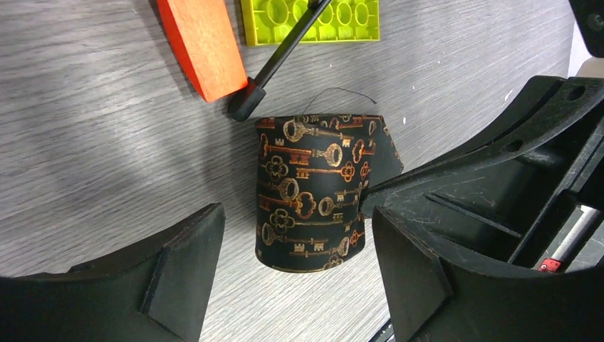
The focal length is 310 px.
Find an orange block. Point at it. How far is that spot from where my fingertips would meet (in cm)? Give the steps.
Where the fingertips would meet: pixel (295, 209), depth ~ 14.9 cm
Orange block: pixel (196, 21), depth ~ 12.7 cm
Ahead = object depth - fingertip depth = 12.7 - 14.9 = -2.2 cm
Right of the fingertips ~ -4.1 cm
Down from the fingertips ~ -8.1 cm
Total distance = sqrt(ahead**2 + right**2 + down**2) = sqrt((-2.2)**2 + (-4.1)**2 + (-8.1)**2) = 9.3 cm
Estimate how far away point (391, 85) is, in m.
0.243
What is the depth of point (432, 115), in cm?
29.0
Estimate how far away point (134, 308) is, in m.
0.070
